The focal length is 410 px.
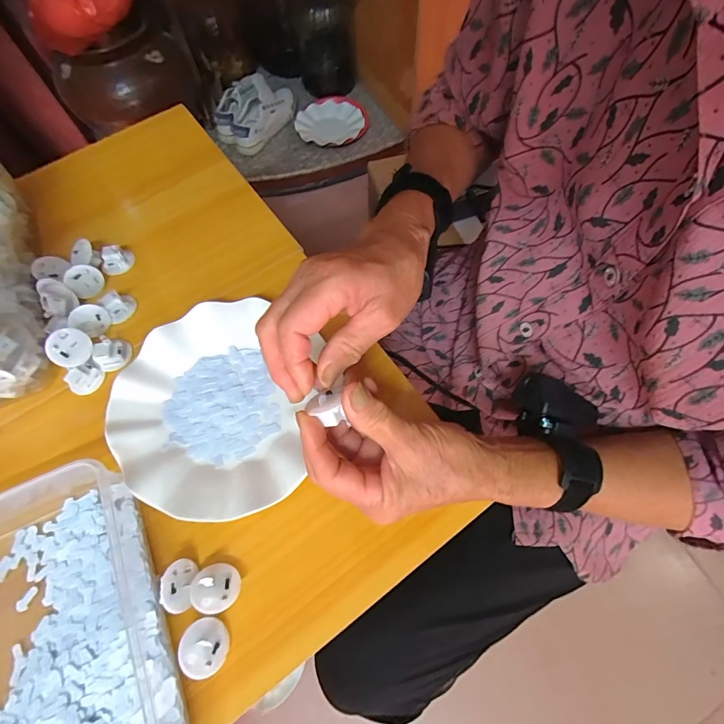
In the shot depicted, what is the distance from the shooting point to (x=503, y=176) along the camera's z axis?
317 mm

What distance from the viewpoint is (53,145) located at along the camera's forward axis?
1066 millimetres

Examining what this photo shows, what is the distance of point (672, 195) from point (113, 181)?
1.778 feet

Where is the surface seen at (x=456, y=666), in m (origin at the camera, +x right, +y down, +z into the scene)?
(0.093, 0.301, 0.408)

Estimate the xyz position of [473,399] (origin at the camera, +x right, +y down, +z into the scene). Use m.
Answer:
(0.110, 0.036, 0.399)

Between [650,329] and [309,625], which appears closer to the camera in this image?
[650,329]

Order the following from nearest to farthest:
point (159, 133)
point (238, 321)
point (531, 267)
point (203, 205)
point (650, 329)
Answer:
point (650, 329)
point (531, 267)
point (238, 321)
point (203, 205)
point (159, 133)

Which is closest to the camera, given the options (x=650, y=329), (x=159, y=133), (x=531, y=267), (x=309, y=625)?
(x=650, y=329)

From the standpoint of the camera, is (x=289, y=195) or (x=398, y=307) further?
(x=289, y=195)

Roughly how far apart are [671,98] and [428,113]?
0.210 metres

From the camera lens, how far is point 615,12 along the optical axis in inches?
8.20

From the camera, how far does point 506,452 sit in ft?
0.953

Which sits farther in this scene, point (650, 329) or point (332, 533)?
point (332, 533)

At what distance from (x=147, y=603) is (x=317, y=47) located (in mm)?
1407

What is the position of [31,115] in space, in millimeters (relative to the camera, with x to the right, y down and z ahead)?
(-798, -595, 985)

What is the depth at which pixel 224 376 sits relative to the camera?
364 millimetres

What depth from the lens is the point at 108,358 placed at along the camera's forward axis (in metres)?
0.371

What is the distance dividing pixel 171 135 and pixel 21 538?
17.96 inches

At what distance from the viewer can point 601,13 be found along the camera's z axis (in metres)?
0.209

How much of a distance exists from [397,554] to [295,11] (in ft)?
4.392

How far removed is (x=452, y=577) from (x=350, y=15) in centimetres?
122.9

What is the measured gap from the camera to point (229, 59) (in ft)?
3.887

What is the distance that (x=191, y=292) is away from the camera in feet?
1.345
